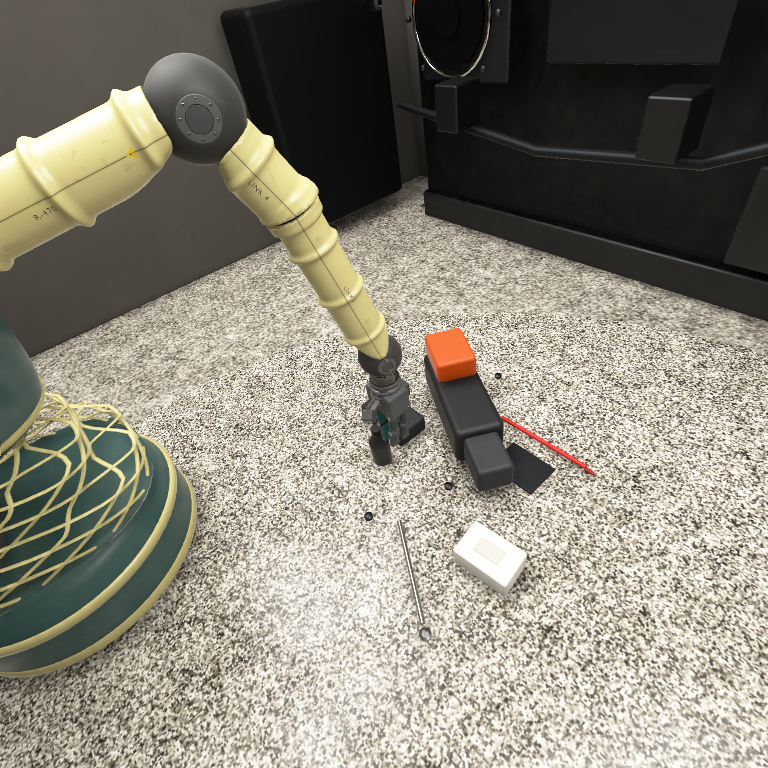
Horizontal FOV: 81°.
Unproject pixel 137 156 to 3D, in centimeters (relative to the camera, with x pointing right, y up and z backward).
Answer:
(-27.9, 25.7, -51.0)

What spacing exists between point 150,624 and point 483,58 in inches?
78.94

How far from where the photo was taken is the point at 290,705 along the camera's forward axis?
853 millimetres

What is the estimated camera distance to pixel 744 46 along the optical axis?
1159 millimetres

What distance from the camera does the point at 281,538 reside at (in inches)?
43.81

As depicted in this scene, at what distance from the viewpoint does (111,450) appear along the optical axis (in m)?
1.11

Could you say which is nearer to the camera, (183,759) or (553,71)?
(183,759)

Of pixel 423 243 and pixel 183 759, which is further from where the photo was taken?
pixel 423 243

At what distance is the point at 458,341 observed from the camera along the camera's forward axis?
125.3 cm

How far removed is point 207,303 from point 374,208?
3.606 feet

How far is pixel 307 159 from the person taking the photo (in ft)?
6.63

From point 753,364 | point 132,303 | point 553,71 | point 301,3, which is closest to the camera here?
point 753,364

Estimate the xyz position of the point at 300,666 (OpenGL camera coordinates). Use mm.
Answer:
(-167, -563, -899)

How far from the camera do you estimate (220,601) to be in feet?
3.34

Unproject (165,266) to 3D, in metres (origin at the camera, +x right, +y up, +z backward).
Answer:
(-1.012, 0.544, -2.087)

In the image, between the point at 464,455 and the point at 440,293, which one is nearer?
the point at 464,455

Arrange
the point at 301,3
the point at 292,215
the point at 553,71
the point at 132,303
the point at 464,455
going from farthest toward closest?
the point at 132,303
the point at 301,3
the point at 553,71
the point at 464,455
the point at 292,215

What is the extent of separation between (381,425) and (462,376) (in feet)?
1.10

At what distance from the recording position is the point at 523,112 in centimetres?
170.7

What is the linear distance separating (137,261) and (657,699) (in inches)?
89.27

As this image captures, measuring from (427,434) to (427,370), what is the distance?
0.615 feet

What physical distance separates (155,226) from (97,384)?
755mm

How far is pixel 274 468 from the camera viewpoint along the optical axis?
1278 millimetres
